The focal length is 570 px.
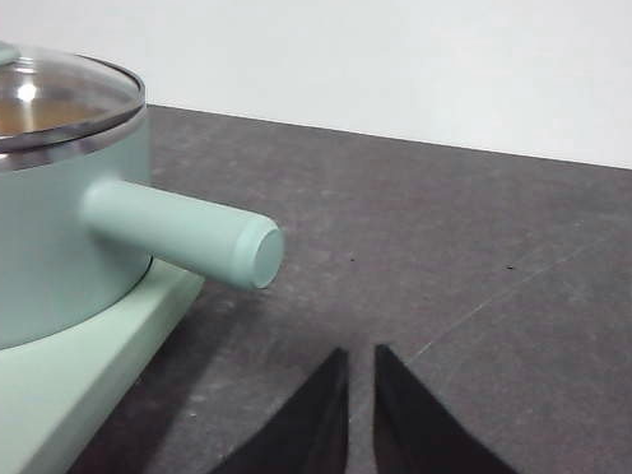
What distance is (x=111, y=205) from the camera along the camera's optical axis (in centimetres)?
24.9

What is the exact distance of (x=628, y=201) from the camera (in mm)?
592

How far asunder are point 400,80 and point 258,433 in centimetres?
65.9

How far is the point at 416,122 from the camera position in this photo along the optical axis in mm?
715

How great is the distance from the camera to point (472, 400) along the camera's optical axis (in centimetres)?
31.9

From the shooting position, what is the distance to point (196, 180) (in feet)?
1.853

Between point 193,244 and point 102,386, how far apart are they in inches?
2.94

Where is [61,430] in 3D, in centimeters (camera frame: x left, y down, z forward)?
(9.5, 7.2, 22.5)

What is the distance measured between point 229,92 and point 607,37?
45.8cm

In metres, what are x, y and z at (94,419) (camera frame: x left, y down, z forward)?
(0.091, 0.076, 0.249)

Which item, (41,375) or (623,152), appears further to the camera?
(623,152)

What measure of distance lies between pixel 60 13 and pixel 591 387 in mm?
745

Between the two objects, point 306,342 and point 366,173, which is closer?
point 306,342

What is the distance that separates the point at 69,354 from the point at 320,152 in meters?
0.443

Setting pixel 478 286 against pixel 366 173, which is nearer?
pixel 478 286

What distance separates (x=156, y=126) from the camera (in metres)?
0.694

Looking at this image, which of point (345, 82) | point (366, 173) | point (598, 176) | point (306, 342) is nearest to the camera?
point (306, 342)

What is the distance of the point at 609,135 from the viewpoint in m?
0.671

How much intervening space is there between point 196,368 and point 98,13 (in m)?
0.582

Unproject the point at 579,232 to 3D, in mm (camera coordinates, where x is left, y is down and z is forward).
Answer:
(-243, -4, 517)

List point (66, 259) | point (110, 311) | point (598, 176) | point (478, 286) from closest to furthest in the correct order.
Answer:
1. point (66, 259)
2. point (110, 311)
3. point (478, 286)
4. point (598, 176)

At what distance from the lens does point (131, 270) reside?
29.2 cm

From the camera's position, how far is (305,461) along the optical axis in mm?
79
